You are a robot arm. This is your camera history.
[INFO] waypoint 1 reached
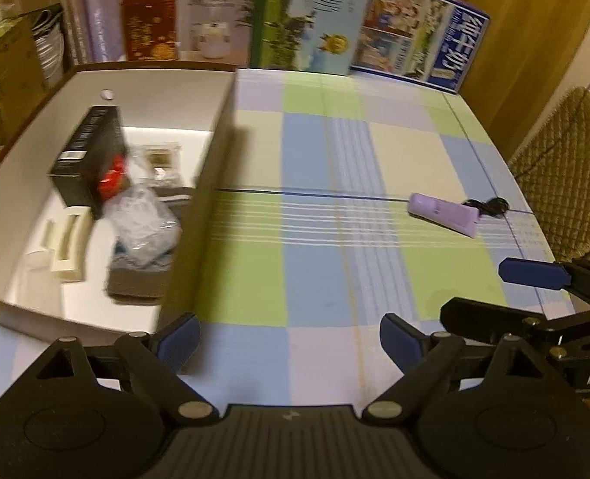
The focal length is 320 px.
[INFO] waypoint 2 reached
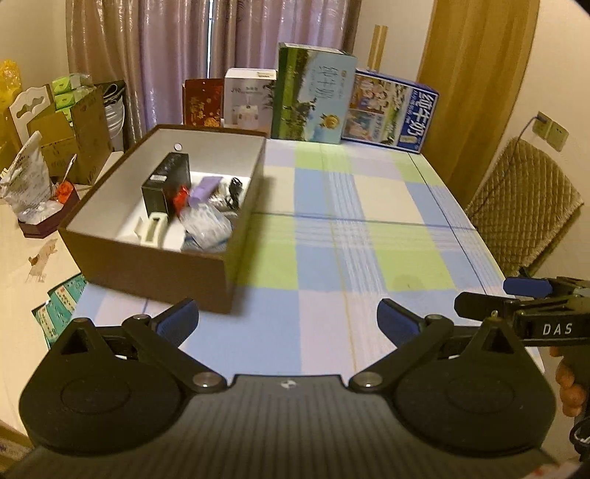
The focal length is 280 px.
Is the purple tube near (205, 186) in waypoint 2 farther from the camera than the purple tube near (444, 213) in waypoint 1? yes
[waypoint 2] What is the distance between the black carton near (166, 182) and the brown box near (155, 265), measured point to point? 189mm
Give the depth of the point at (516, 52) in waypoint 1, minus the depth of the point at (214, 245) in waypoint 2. 218mm
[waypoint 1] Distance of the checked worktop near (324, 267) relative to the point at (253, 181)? 146mm
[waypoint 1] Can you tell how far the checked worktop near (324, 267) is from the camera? 350mm
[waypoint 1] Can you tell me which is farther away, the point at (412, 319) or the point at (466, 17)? the point at (466, 17)
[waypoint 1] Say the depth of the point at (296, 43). 525mm
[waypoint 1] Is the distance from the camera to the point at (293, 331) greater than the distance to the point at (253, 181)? no
